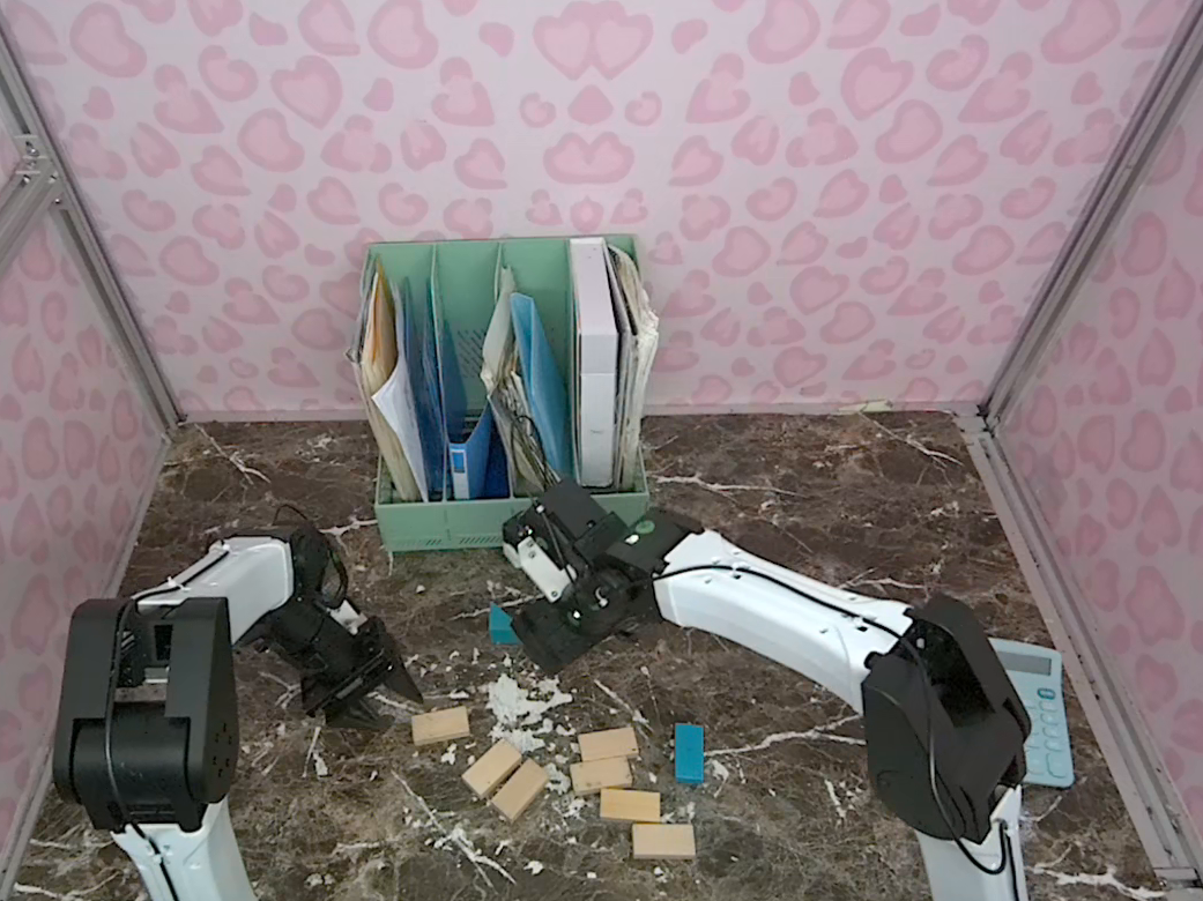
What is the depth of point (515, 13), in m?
0.871
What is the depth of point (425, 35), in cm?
89.1
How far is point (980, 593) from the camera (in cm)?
104.1
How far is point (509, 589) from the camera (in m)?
1.050
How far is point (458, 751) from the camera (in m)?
0.920
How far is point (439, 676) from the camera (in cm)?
97.3
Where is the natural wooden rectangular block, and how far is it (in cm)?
(439, 725), 92.8 cm
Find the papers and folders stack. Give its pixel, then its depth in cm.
(581, 416), 105.4 cm
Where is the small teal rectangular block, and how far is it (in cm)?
(691, 739), 92.2 cm
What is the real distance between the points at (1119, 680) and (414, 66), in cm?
105.3
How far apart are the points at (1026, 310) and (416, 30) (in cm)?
84.0
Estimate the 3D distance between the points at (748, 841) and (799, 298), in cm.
67.5
